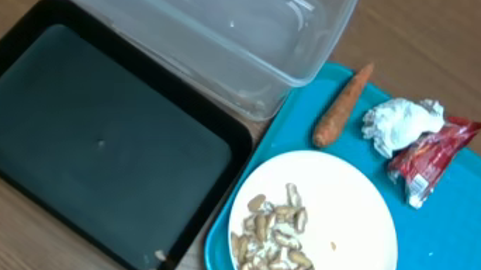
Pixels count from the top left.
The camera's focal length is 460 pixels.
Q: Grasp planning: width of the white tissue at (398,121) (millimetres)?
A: Approximately 52 millimetres.
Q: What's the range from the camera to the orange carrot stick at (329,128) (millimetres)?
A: Approximately 505 millimetres.
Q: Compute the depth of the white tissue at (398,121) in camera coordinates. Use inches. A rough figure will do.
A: Approximately 20 inches.
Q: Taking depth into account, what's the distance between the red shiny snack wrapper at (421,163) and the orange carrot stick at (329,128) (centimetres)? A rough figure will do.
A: Approximately 11 centimetres.
